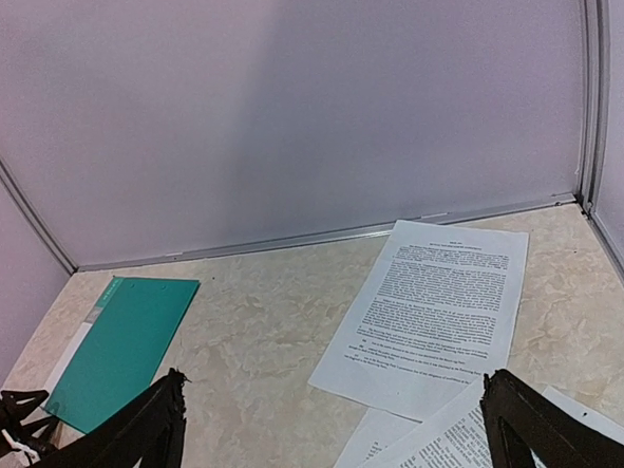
* **sideways move to the sheet seen at x=428, y=324 (mm; positive means right):** 117
* **TCP to the sheet seen at x=428, y=324 along tool axis (mm):** 250
